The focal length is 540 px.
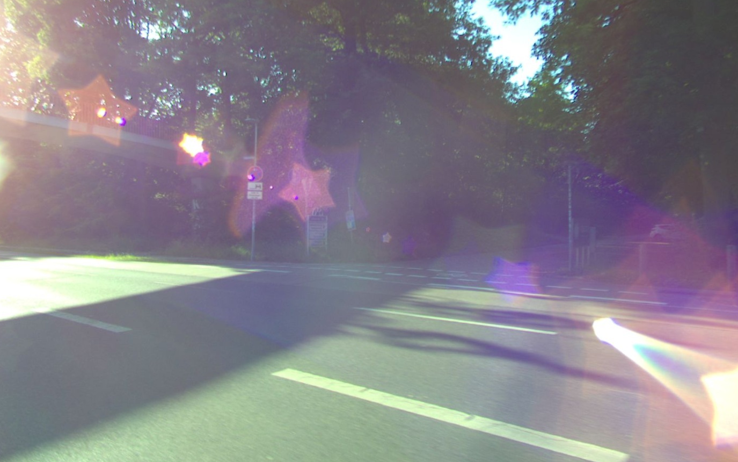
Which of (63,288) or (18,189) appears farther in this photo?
(18,189)

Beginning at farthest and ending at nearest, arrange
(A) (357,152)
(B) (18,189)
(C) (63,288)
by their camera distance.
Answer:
(B) (18,189), (A) (357,152), (C) (63,288)

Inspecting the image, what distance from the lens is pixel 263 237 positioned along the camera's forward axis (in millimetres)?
25739

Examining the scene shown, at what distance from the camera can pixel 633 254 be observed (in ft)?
92.1

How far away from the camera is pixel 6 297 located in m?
10.5

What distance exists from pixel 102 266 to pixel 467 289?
514 inches

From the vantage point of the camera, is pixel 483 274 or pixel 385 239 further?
pixel 385 239

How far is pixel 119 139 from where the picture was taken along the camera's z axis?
23.8m

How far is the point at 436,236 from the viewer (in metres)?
39.4

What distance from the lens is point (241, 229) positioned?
2624cm

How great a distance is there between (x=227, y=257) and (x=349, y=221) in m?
5.38

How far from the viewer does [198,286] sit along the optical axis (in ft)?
38.1

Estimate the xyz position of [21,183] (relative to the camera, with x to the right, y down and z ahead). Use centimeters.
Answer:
(-2486, -327, 3693)

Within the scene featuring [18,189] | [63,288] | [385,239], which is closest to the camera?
[63,288]

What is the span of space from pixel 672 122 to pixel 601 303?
32.8 ft

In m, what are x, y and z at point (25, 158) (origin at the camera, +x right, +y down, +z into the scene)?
(-28.22, -5.75, 42.33)

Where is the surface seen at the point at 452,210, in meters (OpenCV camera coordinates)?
(5.08, -1.26, 33.27)

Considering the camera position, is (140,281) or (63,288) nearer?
(63,288)

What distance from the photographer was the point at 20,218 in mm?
41065

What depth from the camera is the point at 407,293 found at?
401 inches

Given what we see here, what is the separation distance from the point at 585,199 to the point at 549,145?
7.06m

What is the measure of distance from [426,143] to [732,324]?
26.1 m

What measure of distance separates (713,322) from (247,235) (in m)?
21.2
